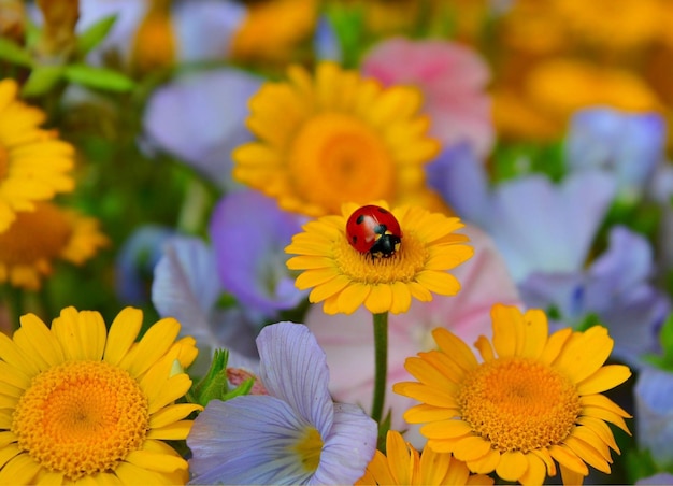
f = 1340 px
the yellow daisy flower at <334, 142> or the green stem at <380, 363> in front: The green stem
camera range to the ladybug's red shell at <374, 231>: 15.7 centimeters
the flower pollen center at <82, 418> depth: 15.4 centimeters
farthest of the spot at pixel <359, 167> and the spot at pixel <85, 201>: The spot at pixel <85, 201>
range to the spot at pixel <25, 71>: 20.3 centimeters
